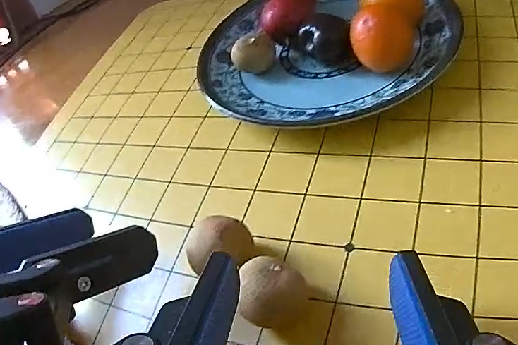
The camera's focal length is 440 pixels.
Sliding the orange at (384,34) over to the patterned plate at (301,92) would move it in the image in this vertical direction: down.
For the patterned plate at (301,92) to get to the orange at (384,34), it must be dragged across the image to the right.
